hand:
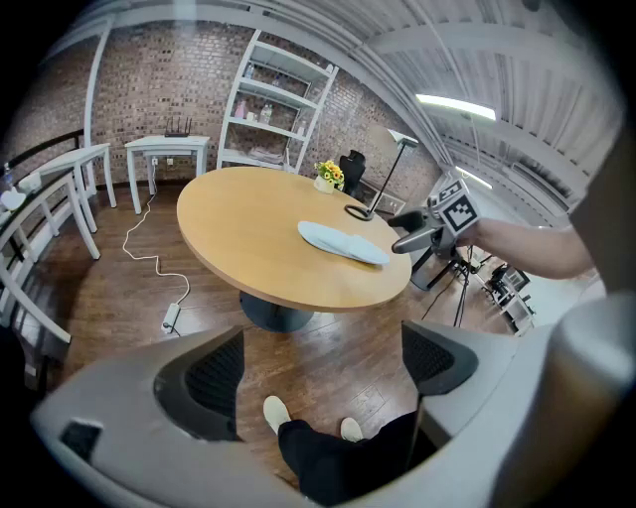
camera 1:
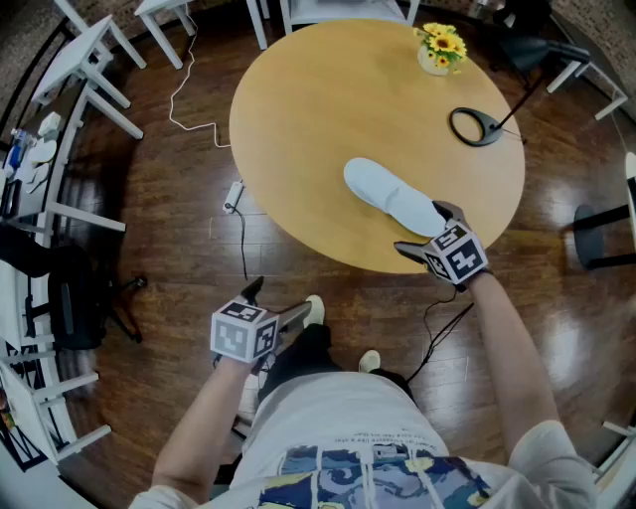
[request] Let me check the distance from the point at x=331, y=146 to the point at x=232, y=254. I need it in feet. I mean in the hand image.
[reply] Roughly 9.7 ft
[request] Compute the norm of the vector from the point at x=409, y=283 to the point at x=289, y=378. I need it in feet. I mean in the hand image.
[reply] Roughly 6.4 ft
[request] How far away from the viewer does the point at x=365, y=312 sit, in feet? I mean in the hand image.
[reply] Roughly 4.2 ft
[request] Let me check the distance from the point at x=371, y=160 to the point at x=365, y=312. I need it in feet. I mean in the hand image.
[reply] Roughly 10.8 ft
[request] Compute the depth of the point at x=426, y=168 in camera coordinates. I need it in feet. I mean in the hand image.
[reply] Roughly 13.5 ft
